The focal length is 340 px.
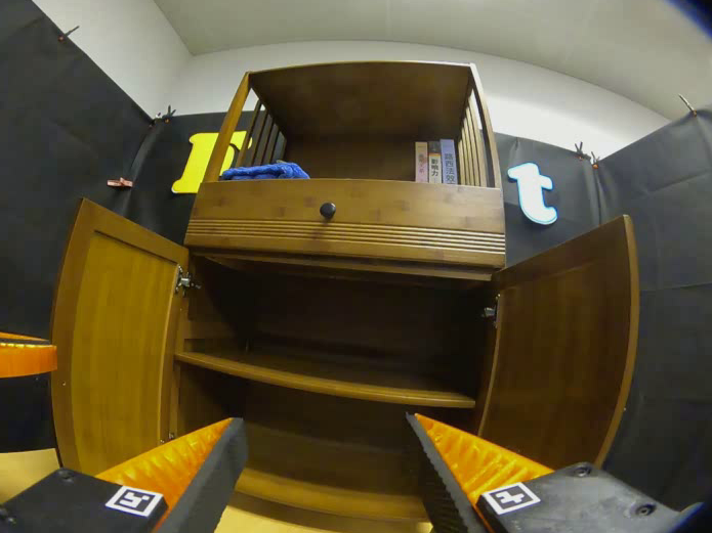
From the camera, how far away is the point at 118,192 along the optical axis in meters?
0.980

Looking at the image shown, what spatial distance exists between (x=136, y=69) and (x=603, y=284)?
7.377ft

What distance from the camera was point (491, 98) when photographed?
57.10 inches

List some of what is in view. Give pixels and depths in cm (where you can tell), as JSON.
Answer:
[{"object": "blue cloth", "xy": [264, 172], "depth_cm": 61.0}, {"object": "inner shelf", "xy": [330, 378]}, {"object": "wooden shoe cabinet", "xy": [345, 234], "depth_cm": 50.4}]

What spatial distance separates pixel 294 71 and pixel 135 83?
1.399m

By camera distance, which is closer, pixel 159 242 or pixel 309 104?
pixel 159 242

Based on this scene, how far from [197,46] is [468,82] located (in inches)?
88.19

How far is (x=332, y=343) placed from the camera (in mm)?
796

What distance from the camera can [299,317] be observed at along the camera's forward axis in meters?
0.820

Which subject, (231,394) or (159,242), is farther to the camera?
(231,394)

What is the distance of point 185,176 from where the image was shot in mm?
1038

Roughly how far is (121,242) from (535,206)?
3.842 ft

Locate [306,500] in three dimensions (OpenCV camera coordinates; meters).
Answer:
(-0.076, 0.491, 0.454)

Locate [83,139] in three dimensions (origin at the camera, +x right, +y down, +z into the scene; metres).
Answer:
(-0.922, -0.516, 0.758)

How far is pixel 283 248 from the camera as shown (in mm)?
511

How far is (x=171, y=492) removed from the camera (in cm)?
6.7

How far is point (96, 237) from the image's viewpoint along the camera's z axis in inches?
12.49

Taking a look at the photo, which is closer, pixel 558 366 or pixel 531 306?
pixel 558 366
